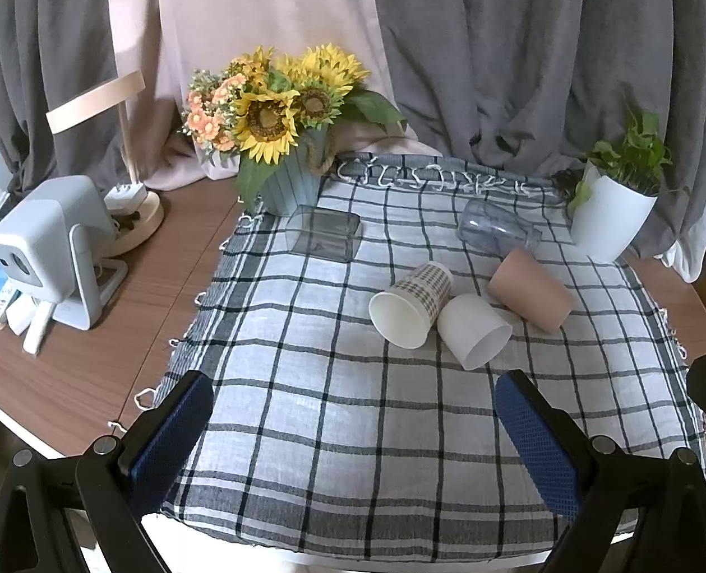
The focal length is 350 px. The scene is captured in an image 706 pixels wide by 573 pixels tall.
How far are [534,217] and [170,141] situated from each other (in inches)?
30.65

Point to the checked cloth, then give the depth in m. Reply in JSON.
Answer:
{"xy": [336, 433], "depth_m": 0.314}

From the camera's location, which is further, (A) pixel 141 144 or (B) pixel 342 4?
(A) pixel 141 144

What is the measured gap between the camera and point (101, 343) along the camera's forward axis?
1.242 feet

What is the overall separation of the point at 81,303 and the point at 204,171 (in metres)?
0.403

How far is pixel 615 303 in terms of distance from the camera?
419 millimetres

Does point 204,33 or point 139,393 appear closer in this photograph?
point 139,393

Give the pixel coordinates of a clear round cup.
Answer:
(495, 229)

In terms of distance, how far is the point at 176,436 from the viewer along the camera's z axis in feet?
0.262

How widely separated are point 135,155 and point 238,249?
1.244 feet

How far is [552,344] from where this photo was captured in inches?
14.96

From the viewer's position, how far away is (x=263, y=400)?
13.25 inches

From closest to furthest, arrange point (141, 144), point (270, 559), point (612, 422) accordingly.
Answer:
point (270, 559) < point (612, 422) < point (141, 144)

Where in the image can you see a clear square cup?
[323, 234]

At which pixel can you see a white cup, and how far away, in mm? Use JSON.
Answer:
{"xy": [473, 332], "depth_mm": 328}

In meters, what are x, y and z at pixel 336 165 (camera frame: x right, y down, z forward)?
(-0.032, -0.230, 0.628)

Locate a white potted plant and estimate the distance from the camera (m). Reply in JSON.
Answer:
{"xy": [610, 214], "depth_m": 0.421}

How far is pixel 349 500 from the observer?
26.7 centimetres

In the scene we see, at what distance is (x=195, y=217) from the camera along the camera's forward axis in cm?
57.7

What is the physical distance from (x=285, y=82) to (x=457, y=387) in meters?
0.414

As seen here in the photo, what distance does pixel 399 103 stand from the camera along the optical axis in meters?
0.602

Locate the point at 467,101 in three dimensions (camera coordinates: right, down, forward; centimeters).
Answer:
(19.6, -31.4, 50.3)

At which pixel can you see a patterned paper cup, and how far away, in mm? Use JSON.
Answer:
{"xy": [411, 304], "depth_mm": 342}
